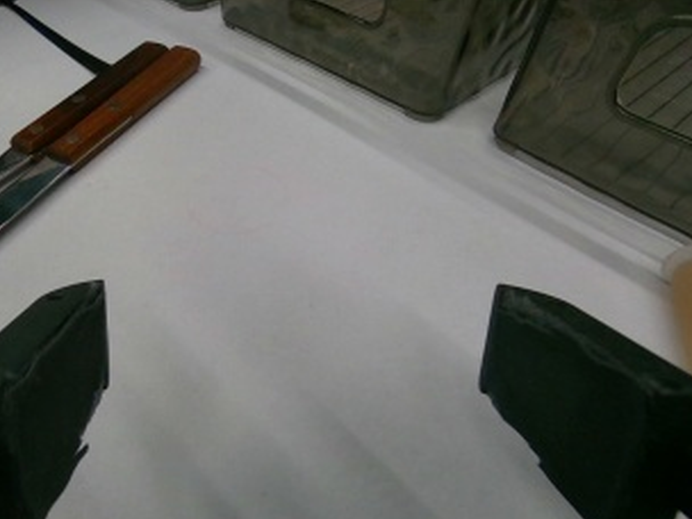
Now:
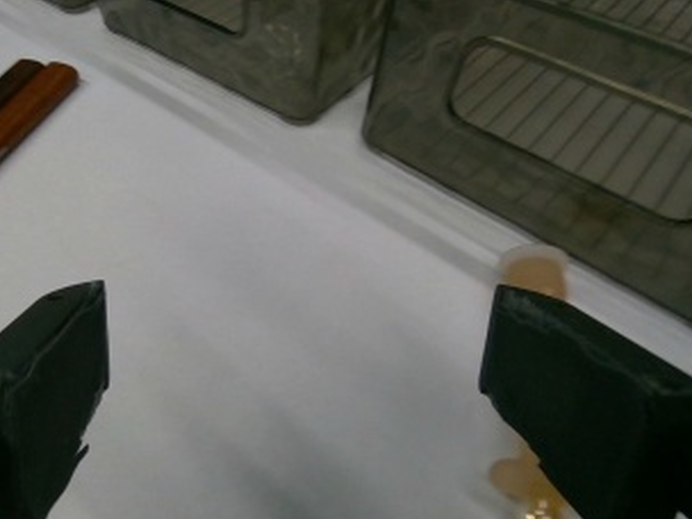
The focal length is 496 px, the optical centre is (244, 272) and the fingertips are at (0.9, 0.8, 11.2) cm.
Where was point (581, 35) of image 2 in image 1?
out of view
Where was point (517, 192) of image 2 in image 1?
[675, 194]
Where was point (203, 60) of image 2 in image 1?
[327, 54]
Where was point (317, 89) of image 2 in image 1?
[450, 84]
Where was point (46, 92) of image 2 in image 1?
[170, 72]
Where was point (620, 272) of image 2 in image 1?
out of view
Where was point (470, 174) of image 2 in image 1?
[618, 175]
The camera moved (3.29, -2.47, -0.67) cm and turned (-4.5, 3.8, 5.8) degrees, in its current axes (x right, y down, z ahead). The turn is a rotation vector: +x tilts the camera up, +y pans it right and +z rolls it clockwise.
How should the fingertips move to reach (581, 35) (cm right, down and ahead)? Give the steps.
In image 1: out of view, so can't triangulate
Estimated depth ≈ 13.4 cm
Right of the camera = (x − centre x) × depth ÷ focal length = (581 − 244) × 13.4 ÷ 496 = 9.1 cm
Down from the camera = (y − centre y) × depth ÷ focal length = (35 − 272) × 13.4 ÷ 496 = -6.4 cm
Offset = (right, down, depth) − fingertips = (9.1, -6.4, 13.4) − (0.9, 0.8, 11.2) = (8.2, -7.2, 2.2) cm
Between the fingers? no
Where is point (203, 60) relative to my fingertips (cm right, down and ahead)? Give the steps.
In image 1: (327, 54)
Lens distortion: small
Without the rotation = (327, 54) rotated by (4.5, -3.8, -5.8) degrees = (271, 2)
Parallax in x = 271 − 203 = 68 px
Pixels from centre = 271 − 244 = 27 px
Depth = (focal length × move right − pixels from centre × move ahead) ÷ parallax = (496 × 3.29 − 27 × (-0.67)) ÷ 68 = (1631.84 − (-18.09)) ÷ 68 = 1649.93 ÷ 68 = 24.3 cm
Right of the camera = (x − centre x) × depth ÷ focal length = (203 − 244) × 24.3 ÷ 496 = -2.0 cm
Down from the camera = (y − centre y) × depth ÷ focal length = (60 − 272) × 24.3 ÷ 496 = -10.4 cm
Offset = (right, down, depth) − fingertips = (-2.0, -10.4, 24.3) − (0.9, 0.8, 11.2) = (-2.9, -11.2, 13.1) cm
Between the fingers? no
